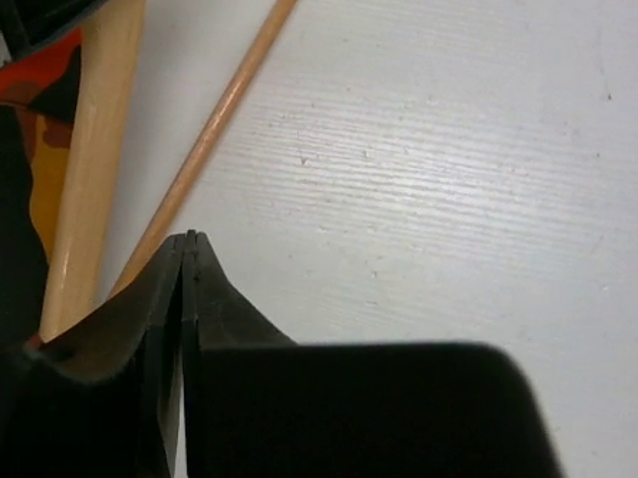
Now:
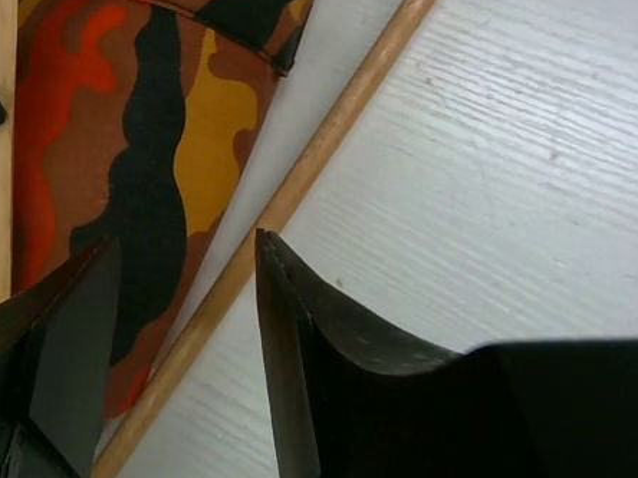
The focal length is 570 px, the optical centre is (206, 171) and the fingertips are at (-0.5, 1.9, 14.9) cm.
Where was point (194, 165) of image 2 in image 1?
[42, 210]
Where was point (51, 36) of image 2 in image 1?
out of view
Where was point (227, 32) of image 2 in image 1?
[52, 116]
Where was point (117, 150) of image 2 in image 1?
out of view
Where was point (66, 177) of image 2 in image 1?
out of view
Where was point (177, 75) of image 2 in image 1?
[22, 149]
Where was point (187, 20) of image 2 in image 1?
[22, 112]
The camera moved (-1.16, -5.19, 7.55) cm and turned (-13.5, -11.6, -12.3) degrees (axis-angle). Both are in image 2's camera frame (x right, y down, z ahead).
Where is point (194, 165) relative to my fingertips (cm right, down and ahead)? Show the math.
Match in image 1: (42, 210)
Lens distortion: small
Without the rotation = (42, 210) rotated by (13.5, 11.6, 12.3) degrees = (169, 53)
Parallax in y = 53 − 165 = -112 px
Pixels from centre = 53 − 171 = -118 px
Depth = (focal length × move down − pixels from centre × move ahead) ÷ parallax = (570 × (-5.19) − (-118) × 7.55) ÷ (-112) = (-2958.3 − (-890.9)) ÷ (-112) = -2067.4 ÷ (-112) = 18.5 cm
Right of the camera = (x − centre x) × depth ÷ focal length = (194 − 206) × 18.5 ÷ 570 = -0.4 cm
Down from the camera = (y − centre y) × depth ÷ focal length = (165 − 171) × 18.5 ÷ 570 = -0.2 cm
From the fingertips = (right, down, depth) − fingertips = (-0.4, -0.2, 18.5) − (-0.5, 1.9, 14.9) = (0.1, -2.1, 3.6) cm
Is that point where the fingertips would close? no
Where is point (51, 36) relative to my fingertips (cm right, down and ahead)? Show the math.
Match in image 1: out of view, so can't triangulate
Estimated depth ≈ 18.7 cm
Right of the camera = (x − centre x) × depth ÷ focal length = (51 − 206) × 18.7 ÷ 570 = -5.1 cm
Down from the camera = (y − centre y) × depth ÷ focal length = (36 − 171) × 18.7 ÷ 570 = -4.4 cm
From the fingertips = (right, down, depth) − fingertips = (-5.1, -4.4, 18.7) − (-0.5, 1.9, 14.9) = (-4.6, -6.3, 3.8) cm
Is that point where the fingertips would close? no
